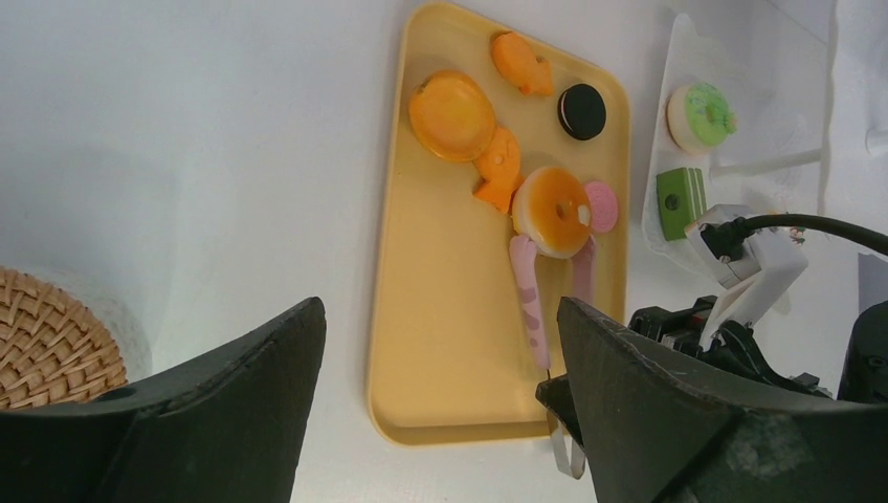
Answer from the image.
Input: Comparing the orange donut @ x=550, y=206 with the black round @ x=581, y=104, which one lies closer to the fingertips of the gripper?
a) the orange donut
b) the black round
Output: a)
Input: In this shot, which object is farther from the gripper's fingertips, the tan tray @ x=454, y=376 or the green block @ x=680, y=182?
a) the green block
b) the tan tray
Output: a)
